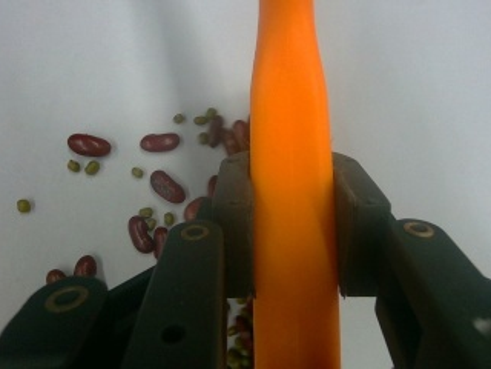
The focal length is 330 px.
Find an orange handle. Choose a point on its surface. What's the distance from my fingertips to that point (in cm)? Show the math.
Where the fingertips would meet: pixel (288, 203), depth ≈ 11.2 cm
Orange handle: pixel (295, 252), depth ≈ 8.1 cm
Forward = object depth - fingertip depth = 8.1 - 11.2 = -3.1 cm
Right of the fingertips ≈ -0.1 cm
Down from the fingertips ≈ 1.0 cm
Straight-line distance = √(forward² + right² + down²) = √((-3.1)² + (-0.1)² + 1.0²) = 3.3 cm
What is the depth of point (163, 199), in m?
0.143
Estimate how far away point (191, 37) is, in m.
0.156
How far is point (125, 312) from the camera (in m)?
0.066
